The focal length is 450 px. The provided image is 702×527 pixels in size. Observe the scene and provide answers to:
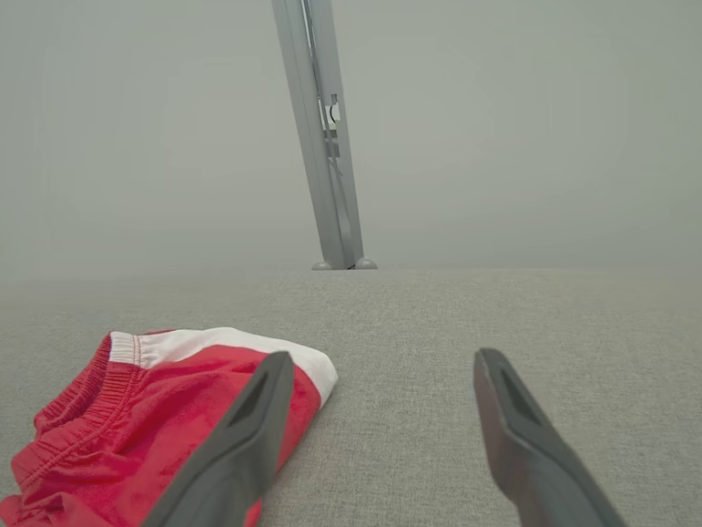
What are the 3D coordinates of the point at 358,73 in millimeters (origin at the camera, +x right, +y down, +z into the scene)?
(10, -267, 649)

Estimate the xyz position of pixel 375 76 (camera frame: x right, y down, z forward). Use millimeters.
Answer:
(35, -262, 644)

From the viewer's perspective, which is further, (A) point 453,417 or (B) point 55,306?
(B) point 55,306

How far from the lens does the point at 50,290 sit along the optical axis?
1.799ft

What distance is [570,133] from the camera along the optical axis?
61.3 cm

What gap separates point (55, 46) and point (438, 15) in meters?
0.577

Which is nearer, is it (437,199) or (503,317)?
(503,317)

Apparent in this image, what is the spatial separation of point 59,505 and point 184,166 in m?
0.623

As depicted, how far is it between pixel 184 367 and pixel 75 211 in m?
0.730

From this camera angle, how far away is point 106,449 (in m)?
0.242

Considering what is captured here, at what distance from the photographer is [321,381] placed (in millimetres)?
281

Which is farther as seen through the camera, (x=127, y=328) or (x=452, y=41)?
(x=452, y=41)

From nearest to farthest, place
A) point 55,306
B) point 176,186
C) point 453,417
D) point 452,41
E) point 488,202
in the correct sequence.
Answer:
point 453,417, point 55,306, point 452,41, point 488,202, point 176,186

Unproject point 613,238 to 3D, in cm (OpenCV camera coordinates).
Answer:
(39.7, -3.8, 66.2)

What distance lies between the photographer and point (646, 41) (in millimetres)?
542

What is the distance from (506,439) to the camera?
0.255 feet

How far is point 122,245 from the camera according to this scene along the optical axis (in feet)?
2.848

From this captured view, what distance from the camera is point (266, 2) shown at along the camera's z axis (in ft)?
2.050

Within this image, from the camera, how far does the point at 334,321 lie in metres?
0.382

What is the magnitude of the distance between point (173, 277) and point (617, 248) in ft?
2.064

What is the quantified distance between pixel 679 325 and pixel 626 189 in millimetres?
363

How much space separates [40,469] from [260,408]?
0.211 m

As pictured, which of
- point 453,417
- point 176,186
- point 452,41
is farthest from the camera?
point 176,186
